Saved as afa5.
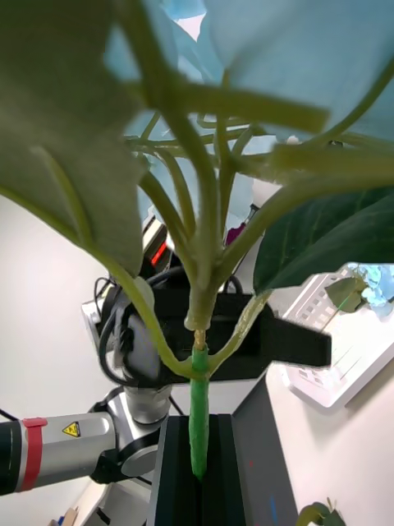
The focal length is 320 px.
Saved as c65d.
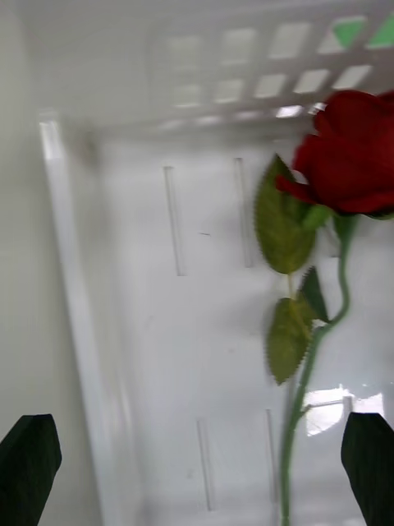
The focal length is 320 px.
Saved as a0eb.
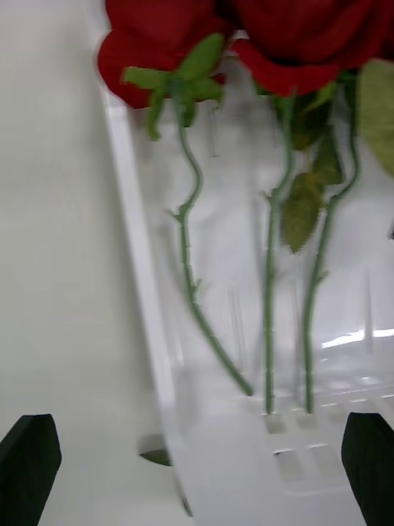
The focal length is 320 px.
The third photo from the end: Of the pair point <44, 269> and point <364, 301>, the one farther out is point <44, 269>.
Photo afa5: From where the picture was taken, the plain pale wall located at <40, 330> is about 8 ft away.
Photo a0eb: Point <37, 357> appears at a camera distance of 1 ft.
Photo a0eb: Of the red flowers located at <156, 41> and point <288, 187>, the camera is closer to the red flowers located at <156, 41>.
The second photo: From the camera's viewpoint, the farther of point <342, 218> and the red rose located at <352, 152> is point <342, 218>.
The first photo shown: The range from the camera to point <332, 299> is 3 ft.
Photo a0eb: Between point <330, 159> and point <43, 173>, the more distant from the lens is point <43, 173>.
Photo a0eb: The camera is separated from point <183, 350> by 1 ft.
